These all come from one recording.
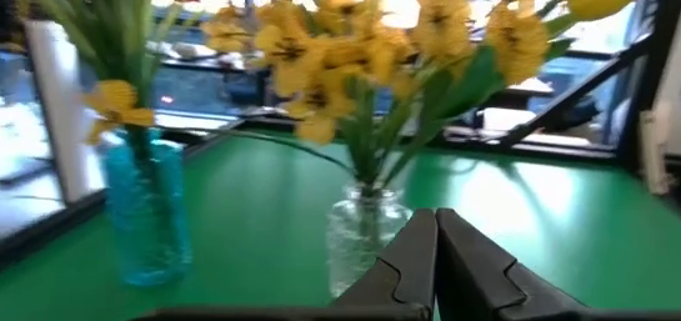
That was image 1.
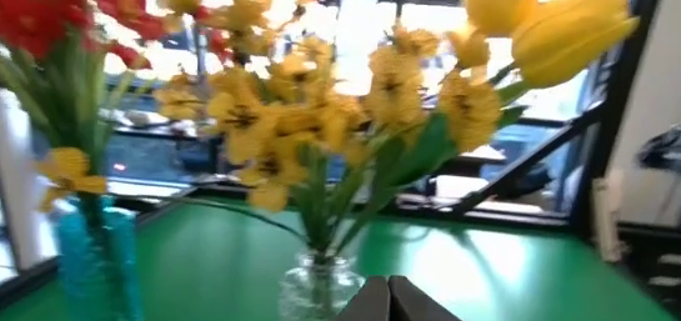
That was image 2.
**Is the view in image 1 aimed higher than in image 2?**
no

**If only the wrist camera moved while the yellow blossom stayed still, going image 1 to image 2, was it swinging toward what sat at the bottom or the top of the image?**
the top

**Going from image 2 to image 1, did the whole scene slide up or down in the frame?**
up

